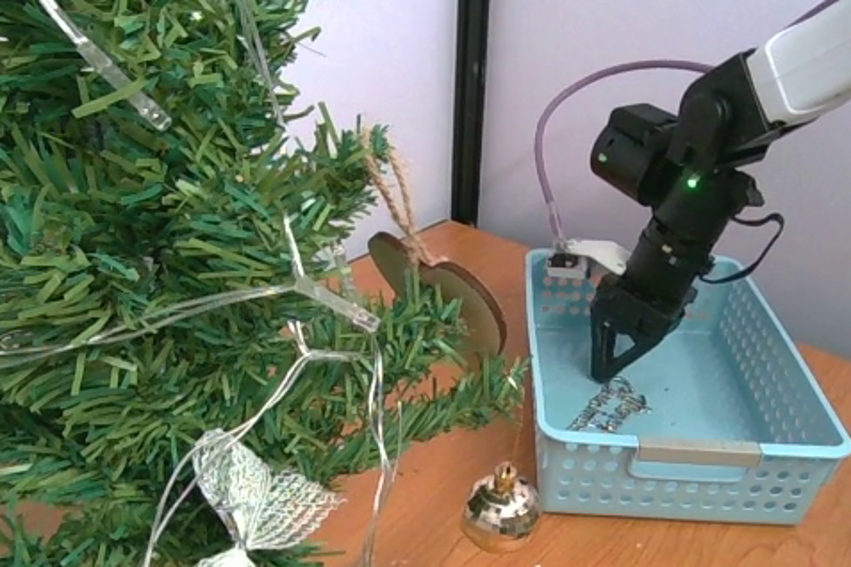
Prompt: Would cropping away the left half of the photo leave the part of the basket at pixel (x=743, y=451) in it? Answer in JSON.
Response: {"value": "yes"}

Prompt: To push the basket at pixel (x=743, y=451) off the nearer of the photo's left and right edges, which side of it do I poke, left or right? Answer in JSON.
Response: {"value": "left"}

